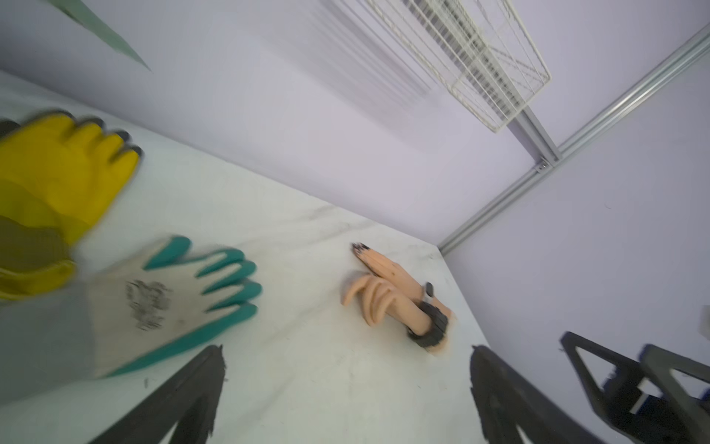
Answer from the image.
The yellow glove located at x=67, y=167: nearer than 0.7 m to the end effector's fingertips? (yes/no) yes
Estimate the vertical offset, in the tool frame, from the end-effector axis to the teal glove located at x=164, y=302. 0.092 m down
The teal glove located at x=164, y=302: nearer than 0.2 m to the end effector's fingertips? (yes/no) no
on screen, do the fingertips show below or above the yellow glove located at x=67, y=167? below
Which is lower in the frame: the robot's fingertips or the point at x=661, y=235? the robot's fingertips
